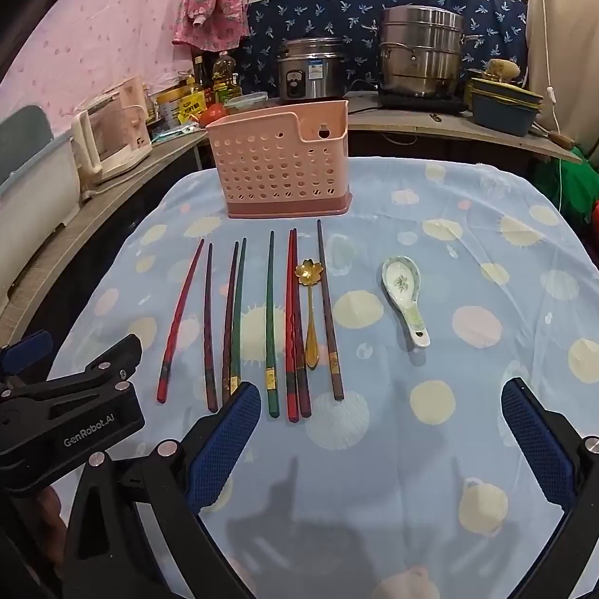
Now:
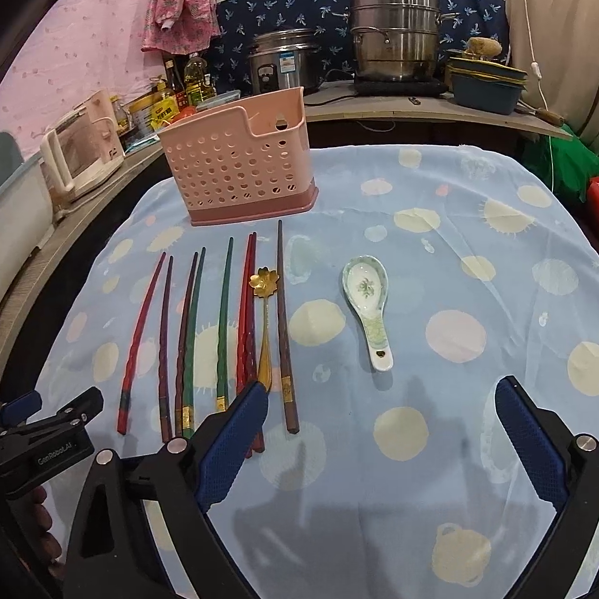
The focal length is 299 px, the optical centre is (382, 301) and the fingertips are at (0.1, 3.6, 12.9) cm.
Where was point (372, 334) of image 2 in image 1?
[410, 318]
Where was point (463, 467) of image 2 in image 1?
[484, 431]
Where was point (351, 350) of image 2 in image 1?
[390, 333]
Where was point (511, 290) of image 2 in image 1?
[522, 293]
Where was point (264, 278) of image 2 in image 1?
[309, 269]
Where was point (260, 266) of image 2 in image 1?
[304, 258]
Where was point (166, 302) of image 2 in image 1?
[208, 284]
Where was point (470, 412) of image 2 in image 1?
[489, 388]
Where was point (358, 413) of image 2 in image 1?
[396, 384]
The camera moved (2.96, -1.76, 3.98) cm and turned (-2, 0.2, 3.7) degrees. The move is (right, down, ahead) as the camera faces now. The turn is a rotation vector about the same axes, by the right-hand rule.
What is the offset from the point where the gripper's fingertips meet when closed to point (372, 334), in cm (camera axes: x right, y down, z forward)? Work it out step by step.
Same point in image 1: (410, 318)
Lens distortion: small
Without the rotation = (410, 318) rotated by (2, -0.2, -3.7) degrees = (410, 306)
Disparity in x = 410 - 372 = 38 px
Pixels from centre = 410 - 382 = 28 px
Depth = (focal length · move right - pixels from centre · move ahead) / disparity = (299 · 2.96 - 28 · 3.98) / 38 = (885.04 - 111.44) / 38 = 773.6 / 38 = 20.4 cm
Right of the camera = (x - centre x) · depth / focal length = (372 - 382) · 20.4 / 299 = -0.7 cm
Down from the camera = (y - centre y) · depth / focal length = (334 - 301) · 20.4 / 299 = 2.3 cm
From the fingertips = (right, down, depth) - fingertips = (-0.7, 2.3, 20.4) - (0.1, 3.6, 12.9) = (-0.8, -1.3, 7.5) cm
Between the fingers? no
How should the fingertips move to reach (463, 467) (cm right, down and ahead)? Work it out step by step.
Same point in image 1: (484, 431)
Lens distortion: too large to triangulate
Estimated depth ≈ 15.6 cm
Right of the camera ≈ 4.9 cm
Down from the camera ≈ 10.0 cm
From the fingertips = (right, down, depth) - fingertips = (4.9, 10.0, 15.6) - (0.1, 3.6, 12.9) = (4.8, 6.4, 2.7) cm
Between the fingers? no
